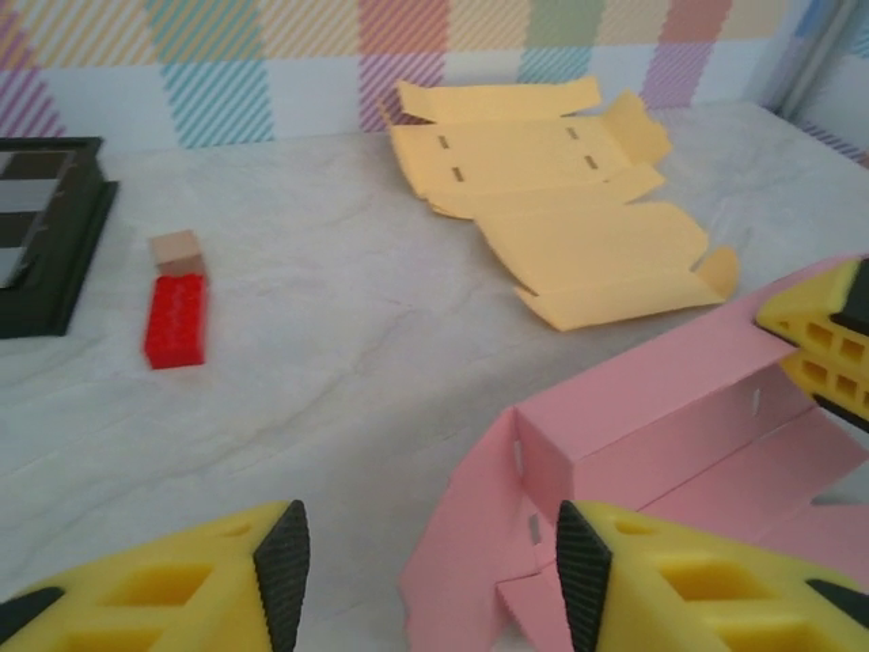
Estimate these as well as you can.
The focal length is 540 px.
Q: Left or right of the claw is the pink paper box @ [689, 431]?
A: right
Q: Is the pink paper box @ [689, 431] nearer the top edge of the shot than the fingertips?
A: yes
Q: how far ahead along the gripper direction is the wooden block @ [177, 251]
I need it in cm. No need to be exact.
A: about 27 cm
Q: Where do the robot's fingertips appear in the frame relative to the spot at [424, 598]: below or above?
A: above
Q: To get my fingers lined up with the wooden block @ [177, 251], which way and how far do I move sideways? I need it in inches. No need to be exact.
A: 7 in left
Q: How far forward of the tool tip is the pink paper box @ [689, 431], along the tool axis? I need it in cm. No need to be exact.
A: about 14 cm
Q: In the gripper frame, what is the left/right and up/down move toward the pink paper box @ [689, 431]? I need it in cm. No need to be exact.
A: 13 cm right and 9 cm down
